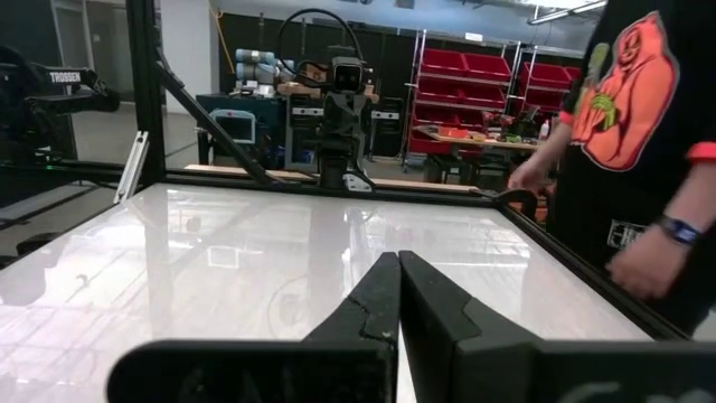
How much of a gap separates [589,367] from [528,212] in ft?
2.757

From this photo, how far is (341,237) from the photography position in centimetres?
57.2

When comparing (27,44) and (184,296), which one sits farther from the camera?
(27,44)

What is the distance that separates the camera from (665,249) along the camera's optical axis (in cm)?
50.1

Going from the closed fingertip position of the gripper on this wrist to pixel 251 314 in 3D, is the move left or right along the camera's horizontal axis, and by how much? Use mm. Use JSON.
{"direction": "left", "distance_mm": 122}

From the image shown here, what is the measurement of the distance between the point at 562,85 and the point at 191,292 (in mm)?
4898

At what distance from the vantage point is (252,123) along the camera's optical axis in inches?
100.87

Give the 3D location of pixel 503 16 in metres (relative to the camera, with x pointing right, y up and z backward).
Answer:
(1.747, 2.257, -4.328)

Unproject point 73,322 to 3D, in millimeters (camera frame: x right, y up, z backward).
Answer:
(-264, -110, -330)

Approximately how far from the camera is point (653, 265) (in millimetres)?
502

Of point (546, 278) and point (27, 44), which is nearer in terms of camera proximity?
point (546, 278)

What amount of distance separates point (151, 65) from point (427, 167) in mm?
2844

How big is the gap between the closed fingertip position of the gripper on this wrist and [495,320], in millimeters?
47

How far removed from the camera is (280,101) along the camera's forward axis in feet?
8.587

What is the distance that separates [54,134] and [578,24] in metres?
5.313

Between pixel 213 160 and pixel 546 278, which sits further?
pixel 213 160

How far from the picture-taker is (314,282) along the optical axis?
441mm

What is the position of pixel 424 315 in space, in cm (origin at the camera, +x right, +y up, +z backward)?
(1.4, -2.3, -7.5)

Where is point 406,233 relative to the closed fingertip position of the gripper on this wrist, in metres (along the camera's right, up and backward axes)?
(0.070, -0.032, -0.504)

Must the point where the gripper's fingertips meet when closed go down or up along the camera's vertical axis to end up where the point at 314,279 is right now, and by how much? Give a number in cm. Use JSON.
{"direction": "down", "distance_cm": 7.5}

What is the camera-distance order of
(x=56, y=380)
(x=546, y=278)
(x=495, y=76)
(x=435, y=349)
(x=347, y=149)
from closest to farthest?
1. (x=435, y=349)
2. (x=56, y=380)
3. (x=546, y=278)
4. (x=347, y=149)
5. (x=495, y=76)

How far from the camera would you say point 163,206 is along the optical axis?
61.4 cm

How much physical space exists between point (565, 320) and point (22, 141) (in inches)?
38.29

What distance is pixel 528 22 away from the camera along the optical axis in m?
4.345

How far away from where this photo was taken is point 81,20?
369.5cm

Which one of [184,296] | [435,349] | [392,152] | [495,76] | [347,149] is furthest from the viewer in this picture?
[392,152]

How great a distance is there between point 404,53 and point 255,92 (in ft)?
7.532
